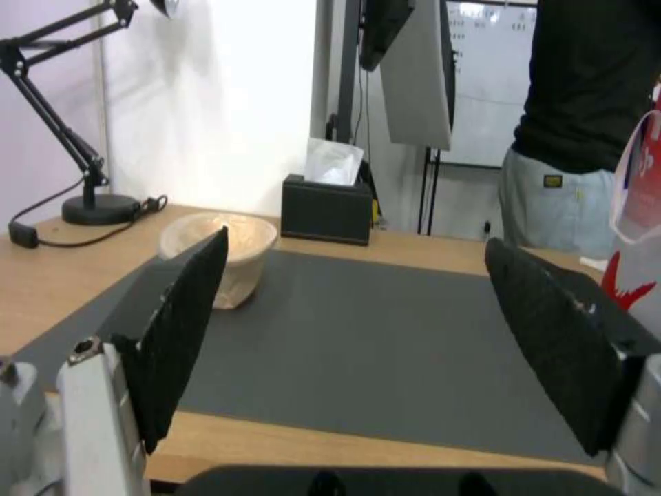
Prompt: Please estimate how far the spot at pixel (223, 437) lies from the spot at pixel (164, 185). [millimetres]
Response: 732 millimetres

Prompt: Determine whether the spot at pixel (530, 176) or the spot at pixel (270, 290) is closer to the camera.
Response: the spot at pixel (270, 290)

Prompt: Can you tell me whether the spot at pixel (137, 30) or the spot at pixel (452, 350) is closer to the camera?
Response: the spot at pixel (452, 350)

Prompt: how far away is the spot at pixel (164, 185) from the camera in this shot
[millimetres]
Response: 880 millimetres

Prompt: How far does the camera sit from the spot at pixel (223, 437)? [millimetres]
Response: 284 millimetres

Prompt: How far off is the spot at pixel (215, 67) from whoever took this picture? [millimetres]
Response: 829 millimetres

